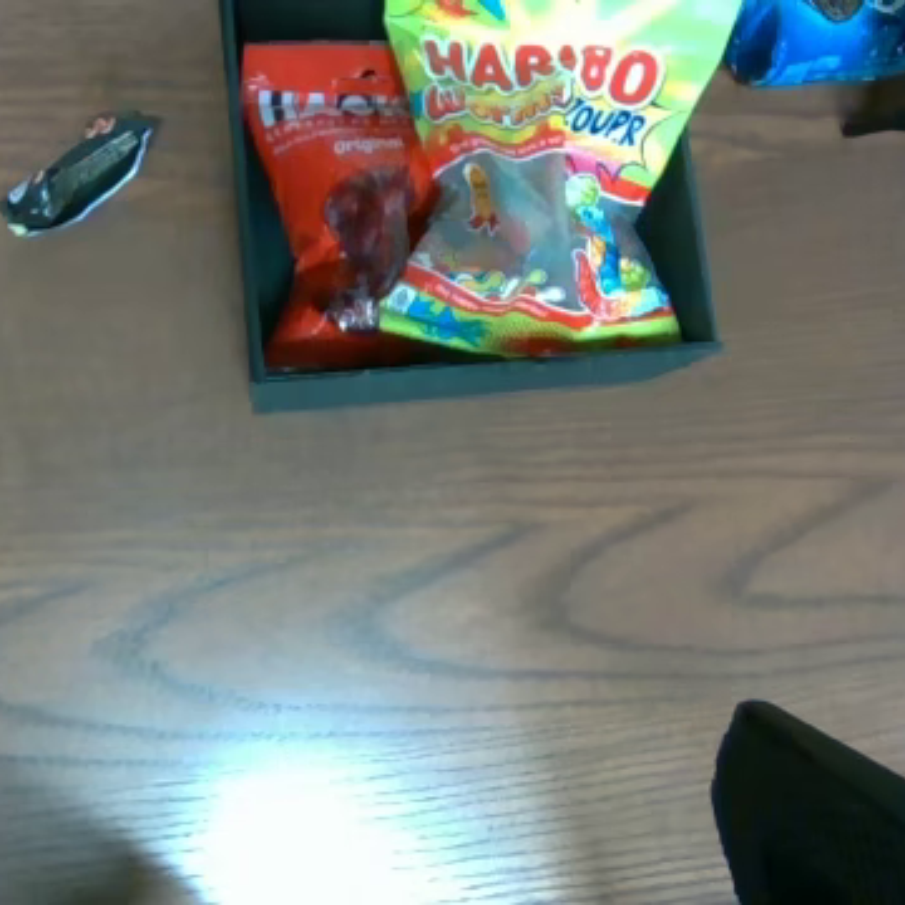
The arm brings its fingertips to the small black snack packet at pixel column 54, row 199 by translating the gripper 13 cm left, 1 cm up and 33 cm forward.
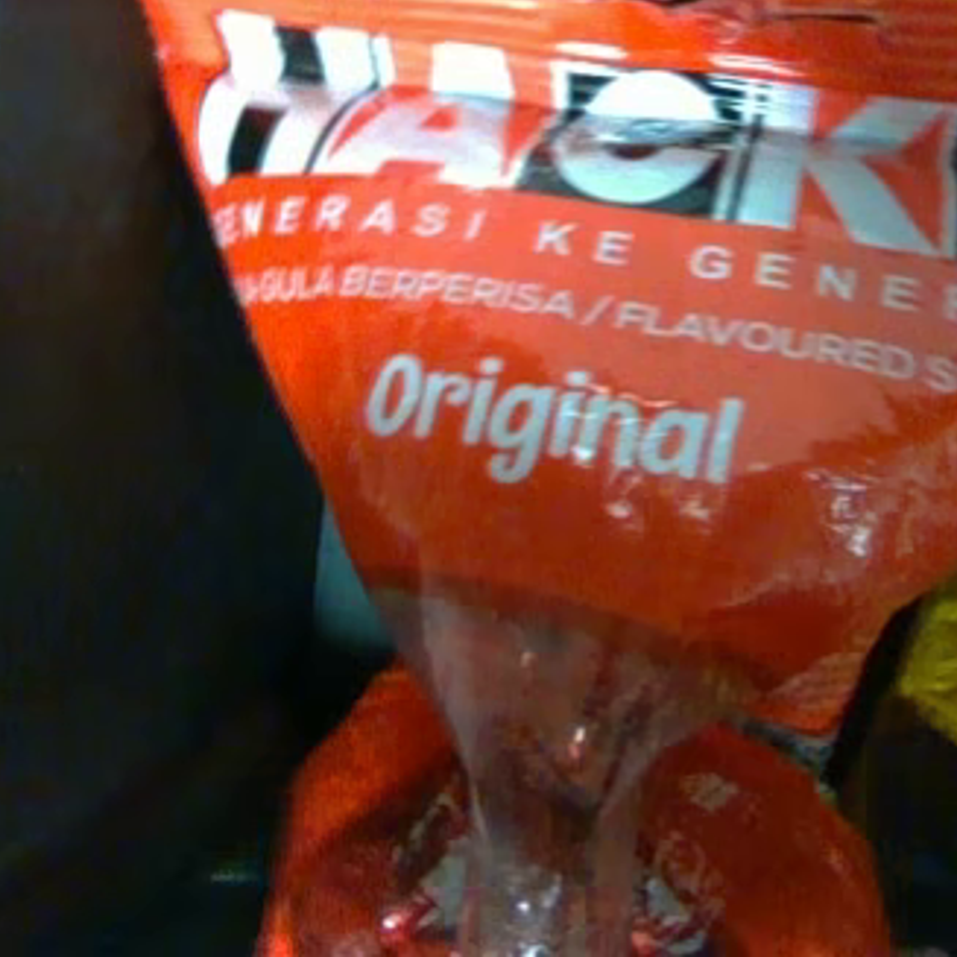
The arm brings its fingertips to the packet at pixel column 756, row 212 by translating the gripper 2 cm right, 5 cm up and 1 cm forward.
